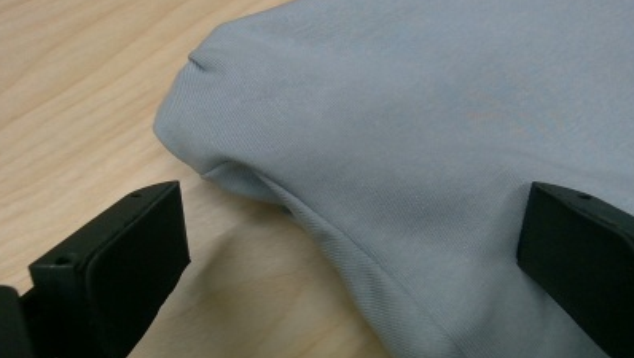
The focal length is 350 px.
| viewer distance to the folded hem at (357, 249) | 9 cm |
| true distance pixel (510, 129) to the folded hem at (357, 249) | 6 cm |
| closest to lens, pixel (123, 23) or pixel (23, 188) | Pixel (23, 188) |
